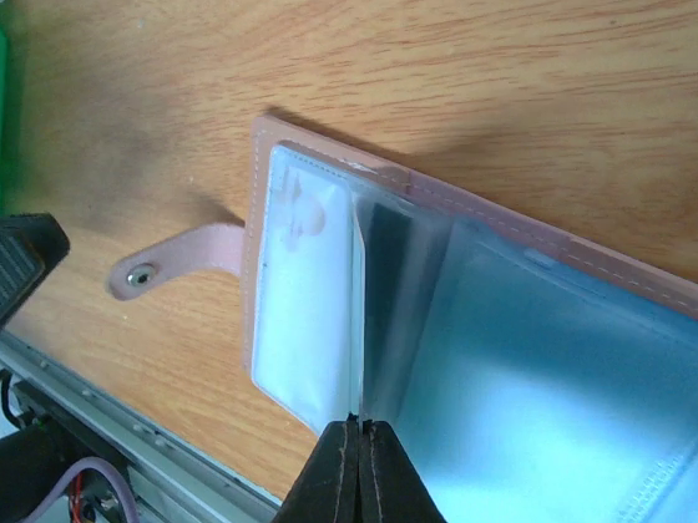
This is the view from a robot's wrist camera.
Ranking the spot at (686, 19) and the spot at (221, 348) by distance from the camera, which comes out farther? spot at (221, 348)
Tell me the distance between the camera and the spot at (310, 178). Give it in inches. 5.6
Which has the lower depth value, the spot at (324, 6) or the spot at (155, 379)? spot at (324, 6)
Tell me the distance from the viewpoint to the spot at (9, 189). Give it in inches. 13.4
What is the depth value of the spot at (463, 351) in inches? 4.8
Using depth, how far is the spot at (324, 6) from the spot at (9, 189) in inches? 12.3
